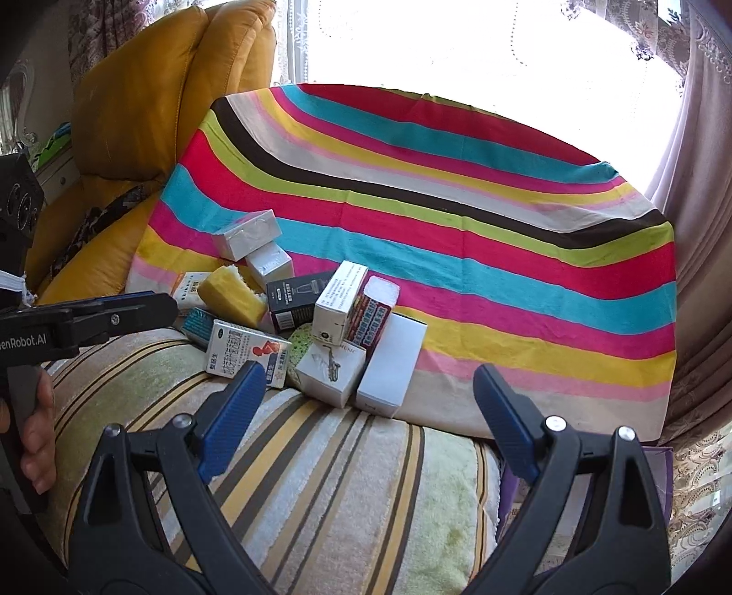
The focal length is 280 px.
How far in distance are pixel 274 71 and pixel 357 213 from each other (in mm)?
526

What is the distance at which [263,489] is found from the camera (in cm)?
11.7

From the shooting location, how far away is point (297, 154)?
52.0 centimetres

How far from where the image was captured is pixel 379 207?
0.441m

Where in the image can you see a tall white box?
(391,366)

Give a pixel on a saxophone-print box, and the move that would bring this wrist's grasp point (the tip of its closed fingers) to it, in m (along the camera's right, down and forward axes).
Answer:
(331,373), offset (-0.029, 0.028, 0.066)

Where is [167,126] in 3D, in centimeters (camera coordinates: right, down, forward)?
(-39.7, -30.9, 37.7)

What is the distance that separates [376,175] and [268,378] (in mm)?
430

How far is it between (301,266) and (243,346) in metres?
0.158

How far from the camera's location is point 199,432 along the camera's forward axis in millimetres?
64

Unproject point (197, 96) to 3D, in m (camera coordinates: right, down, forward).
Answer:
(-0.328, -0.358, 0.370)

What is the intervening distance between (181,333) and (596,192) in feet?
2.582

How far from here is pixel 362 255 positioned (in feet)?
1.185

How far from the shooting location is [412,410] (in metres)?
0.234

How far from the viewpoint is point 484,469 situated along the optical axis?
0.185 m

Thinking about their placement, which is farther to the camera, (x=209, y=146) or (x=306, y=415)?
(x=209, y=146)

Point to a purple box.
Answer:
(659, 485)

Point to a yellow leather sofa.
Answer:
(137,114)

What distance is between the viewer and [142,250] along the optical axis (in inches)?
12.60

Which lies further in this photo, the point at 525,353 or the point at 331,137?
the point at 331,137

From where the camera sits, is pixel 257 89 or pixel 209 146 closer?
pixel 209 146
